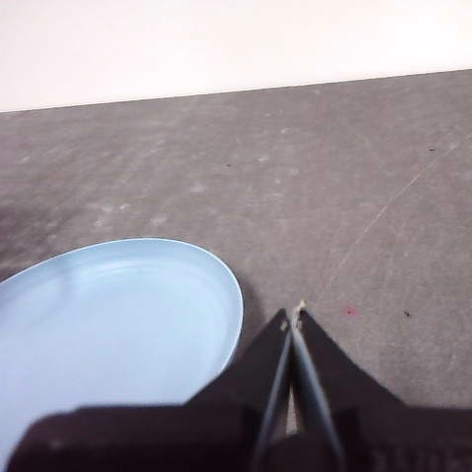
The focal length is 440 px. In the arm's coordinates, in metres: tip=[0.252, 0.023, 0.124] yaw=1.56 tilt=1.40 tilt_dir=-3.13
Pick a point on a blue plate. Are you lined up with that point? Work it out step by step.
Blue plate: at (128, 322)
Where the gripper would land if it went straight down: below the picture
Gap right in the picture ≈ -0.122 m
Gap up in the picture ≈ 0.131 m
Picture right, in the arm's axes = (cos(yaw), sin(yaw)) = (cos(1.56), sin(1.56)) = (0.011, 1.000)
Picture up, in the arm's axes = (-sin(yaw), cos(yaw)) = (-1.000, 0.011)
Move = gap right × picture right + gap up × picture up = -0.122 × (0.011, 1.000) + 0.131 × (-1.000, 0.011) = (-0.132, -0.121) m
New position = tip + move = (0.252, 0.023) + (-0.132, -0.121) = (0.120, -0.098) m
Distance to move = √((-0.132)² + (-0.121)²) = 0.179 m
Lined up (within 0.02 m)? 0.179 ≥ 0.02, so no
